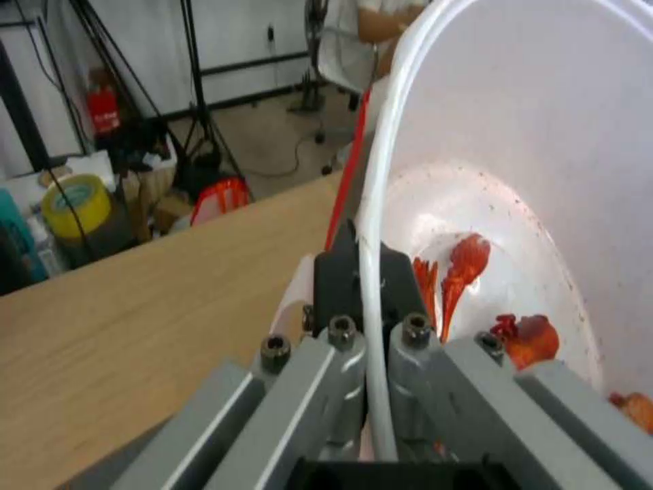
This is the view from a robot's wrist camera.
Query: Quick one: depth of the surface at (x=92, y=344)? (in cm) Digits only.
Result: 43.9
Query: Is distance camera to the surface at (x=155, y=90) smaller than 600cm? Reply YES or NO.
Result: YES
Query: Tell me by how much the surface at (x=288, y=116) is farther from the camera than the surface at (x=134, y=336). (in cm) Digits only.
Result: 243.0
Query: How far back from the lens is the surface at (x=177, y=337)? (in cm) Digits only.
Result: 45.4
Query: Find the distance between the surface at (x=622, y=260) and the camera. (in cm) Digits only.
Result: 20.7
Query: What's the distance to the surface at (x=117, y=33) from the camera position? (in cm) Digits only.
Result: 227.6
